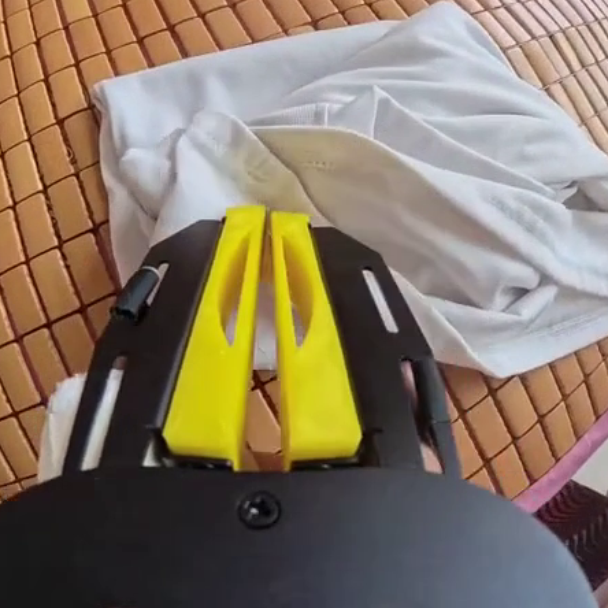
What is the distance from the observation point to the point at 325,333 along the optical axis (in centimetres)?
8.5

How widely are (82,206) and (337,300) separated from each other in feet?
0.579

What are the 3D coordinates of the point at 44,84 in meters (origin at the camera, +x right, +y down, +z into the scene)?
(-0.170, -0.134, 0.185)

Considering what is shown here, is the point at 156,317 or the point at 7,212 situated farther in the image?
the point at 7,212

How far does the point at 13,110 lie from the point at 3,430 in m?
0.203

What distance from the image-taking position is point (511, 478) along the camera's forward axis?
231mm

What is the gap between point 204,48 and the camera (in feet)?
0.651

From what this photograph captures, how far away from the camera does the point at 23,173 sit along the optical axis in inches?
7.34

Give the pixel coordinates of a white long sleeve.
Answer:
[421, 180]

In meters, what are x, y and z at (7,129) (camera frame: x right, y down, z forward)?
(-0.192, -0.101, 0.183)

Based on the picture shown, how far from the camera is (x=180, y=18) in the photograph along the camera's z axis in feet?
0.641

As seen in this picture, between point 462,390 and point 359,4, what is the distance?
264 millimetres

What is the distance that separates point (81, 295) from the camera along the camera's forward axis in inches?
7.58

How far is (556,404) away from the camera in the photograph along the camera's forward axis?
0.769 ft

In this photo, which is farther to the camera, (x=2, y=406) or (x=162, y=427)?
(x=2, y=406)

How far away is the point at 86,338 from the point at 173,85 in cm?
15.3

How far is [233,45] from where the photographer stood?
0.201m
